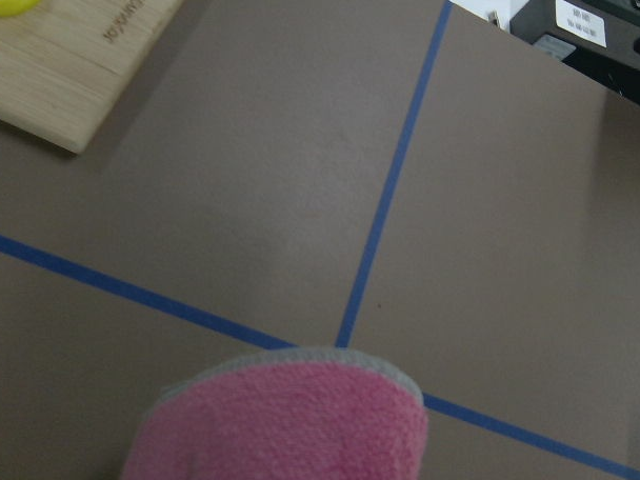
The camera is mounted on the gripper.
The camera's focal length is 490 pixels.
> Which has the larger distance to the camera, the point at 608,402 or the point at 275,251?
The point at 608,402 is deeper.
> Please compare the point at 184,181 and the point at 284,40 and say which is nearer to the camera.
the point at 184,181
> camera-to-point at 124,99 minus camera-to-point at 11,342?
Roughly 6.4 centimeters farther from the camera.
